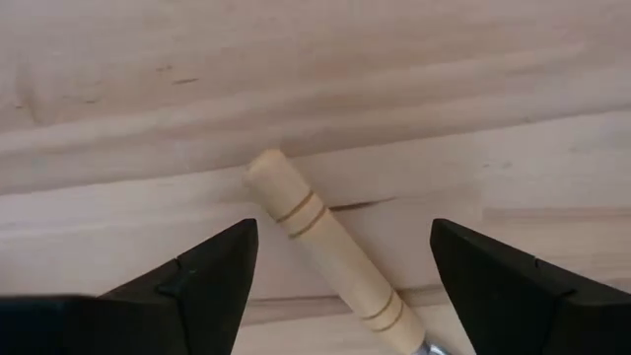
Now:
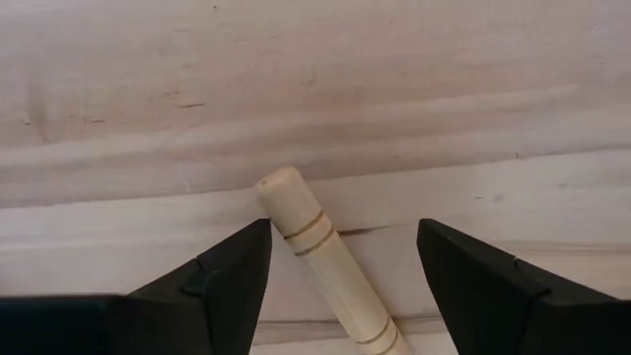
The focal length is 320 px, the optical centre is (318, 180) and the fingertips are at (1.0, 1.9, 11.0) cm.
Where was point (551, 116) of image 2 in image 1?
[558, 78]
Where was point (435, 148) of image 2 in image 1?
[436, 116]
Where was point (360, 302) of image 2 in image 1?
[360, 279]
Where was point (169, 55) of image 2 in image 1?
[158, 29]
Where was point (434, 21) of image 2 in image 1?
out of view
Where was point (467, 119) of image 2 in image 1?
[469, 84]
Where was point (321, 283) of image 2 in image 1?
[318, 263]
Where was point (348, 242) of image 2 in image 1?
[346, 218]
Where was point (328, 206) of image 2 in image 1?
[326, 181]
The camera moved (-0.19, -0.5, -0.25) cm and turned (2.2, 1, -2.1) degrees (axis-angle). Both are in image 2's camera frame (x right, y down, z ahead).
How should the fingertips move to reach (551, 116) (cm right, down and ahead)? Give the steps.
Match in image 1: (558, 78)
Lens distortion: small
With the camera's turn undone = (558, 78) rotated by (-2.2, -1, 2.1) degrees = (550, 101)
Parallax in y = 101 - 116 = -15 px
Pixels from centre = 101 - 180 = -79 px
Depth = (focal length * move down - pixels from centre * move ahead) / parallax = (320 * (-0.5) - (-79) * (-0.25)) / (-15) = (-160 - 19.75) / (-15) = -179.75 / (-15) = 12.0 cm
Right of the camera: about 8.9 cm
Down from the camera: about -2.4 cm
Offset = (right, down, depth) - fingertips = (8.9, -2.4, 12.0) - (1.0, 1.9, 11.0) = (7.9, -4.3, 1.0) cm
Would the fingertips close on that exact spot? no
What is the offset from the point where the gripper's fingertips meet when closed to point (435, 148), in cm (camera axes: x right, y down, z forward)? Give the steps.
Match in image 1: (436, 116)
Lens distortion: small
With the camera's turn undone = (436, 116) rotated by (-2.2, -1, 2.1) degrees = (431, 133)
Parallax in y = 133 - 148 = -15 px
Pixels from centre = 133 - 180 = -47 px
Depth = (focal length * move down - pixels from centre * move ahead) / parallax = (320 * (-0.5) - (-47) * (-0.25)) / (-15) = (-160 - 11.75) / (-15) = -171.75 / (-15) = 11.4 cm
Right of the camera = (x - centre x) * depth / focal length = (435 - 318) * 11.4 / 320 = 4.2 cm
Down from the camera = (y - centre y) * depth / focal length = (148 - 180) * 11.4 / 320 = -1.1 cm
Offset = (right, down, depth) - fingertips = (4.2, -1.1, 11.4) - (1.0, 1.9, 11.0) = (3.2, -3.0, 0.4) cm
Would the fingertips close on that exact spot? no
